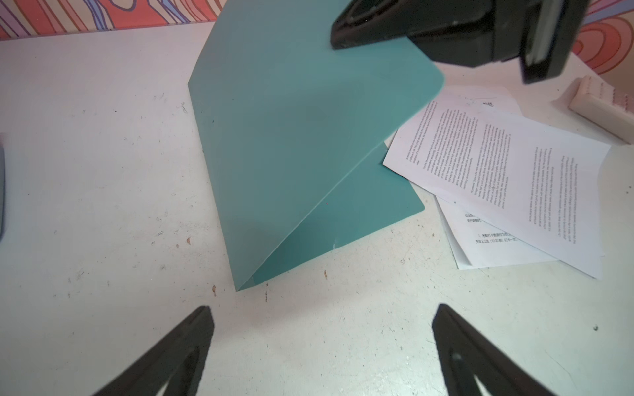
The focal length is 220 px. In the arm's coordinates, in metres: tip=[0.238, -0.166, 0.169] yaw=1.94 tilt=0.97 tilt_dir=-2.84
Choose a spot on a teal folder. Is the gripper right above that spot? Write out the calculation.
Teal folder: at (300, 108)
Where the gripper would land: (302, 323)
Error right in the image ≈ -0.010 m
Error up in the image ≈ 0.128 m
Image right, in the arm's axes = (cos(yaw), sin(yaw)) = (cos(1.94), sin(1.94)) = (-0.361, 0.933)
Image up, in the arm's axes = (-sin(yaw), cos(yaw)) = (-0.933, -0.361)
Move = error right × image right + error up × image up = -0.010 × (-0.361, 0.933) + 0.128 × (-0.933, -0.361) = (-0.116, -0.056) m
New position = tip + move = (0.238, -0.166) + (-0.116, -0.056) = (0.122, -0.222) m
Distance to move = √((-0.116)² + (-0.056)²) = 0.129 m
Lined up (within 0.02 m)? 0.129 ≥ 0.02, so no
